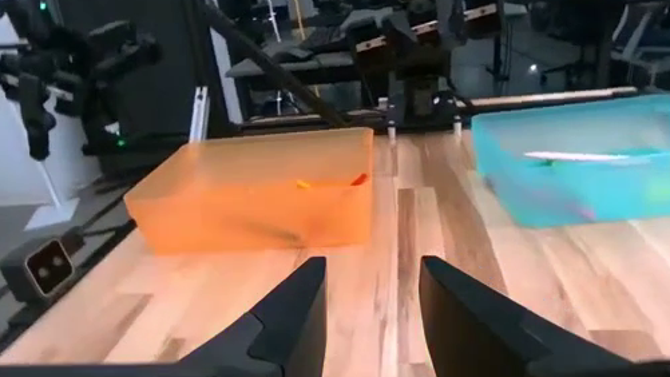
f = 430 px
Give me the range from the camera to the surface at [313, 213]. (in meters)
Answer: ~0.419 m
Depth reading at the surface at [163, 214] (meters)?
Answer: ~0.430 m
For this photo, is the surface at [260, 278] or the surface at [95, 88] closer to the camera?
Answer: the surface at [260, 278]
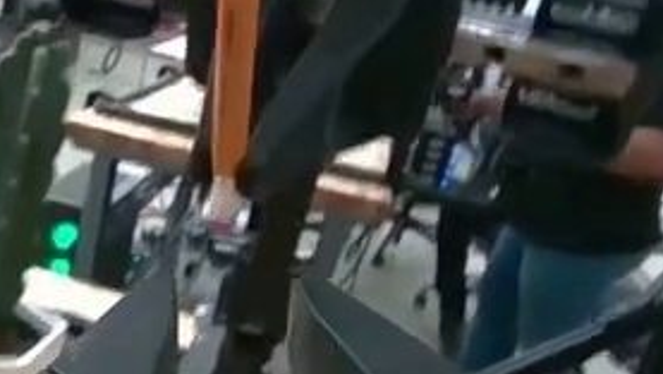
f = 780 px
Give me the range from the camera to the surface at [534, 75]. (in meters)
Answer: ~0.226 m
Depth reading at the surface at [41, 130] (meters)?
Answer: ~0.502 m
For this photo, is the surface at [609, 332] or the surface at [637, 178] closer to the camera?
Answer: the surface at [609, 332]
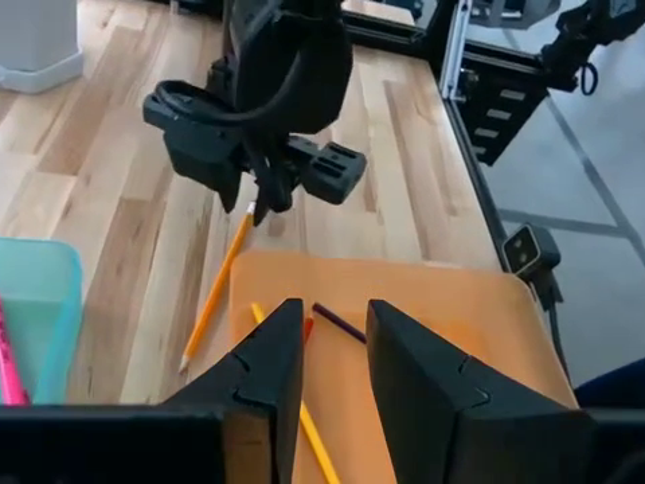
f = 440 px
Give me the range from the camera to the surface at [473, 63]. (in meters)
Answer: ~0.760 m
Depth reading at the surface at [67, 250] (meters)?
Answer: ~0.295 m
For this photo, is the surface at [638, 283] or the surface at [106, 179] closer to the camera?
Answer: the surface at [106, 179]
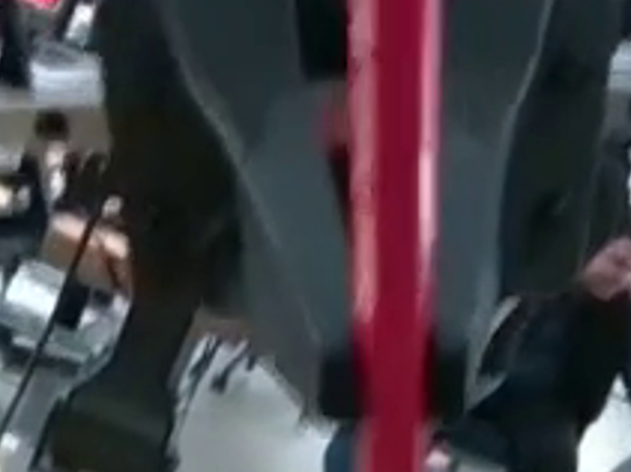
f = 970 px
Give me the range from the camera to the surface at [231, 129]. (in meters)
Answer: ~0.141 m
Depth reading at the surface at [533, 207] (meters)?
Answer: ~0.160 m
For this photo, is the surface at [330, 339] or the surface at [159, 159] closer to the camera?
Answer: the surface at [330, 339]
